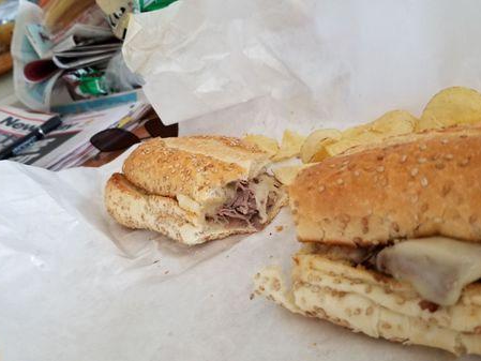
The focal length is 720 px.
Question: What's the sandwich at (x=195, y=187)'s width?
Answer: about 7.2 cm

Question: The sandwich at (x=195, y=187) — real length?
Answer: about 12.0 cm

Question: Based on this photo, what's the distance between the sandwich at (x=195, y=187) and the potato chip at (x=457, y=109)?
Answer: about 17.1 cm

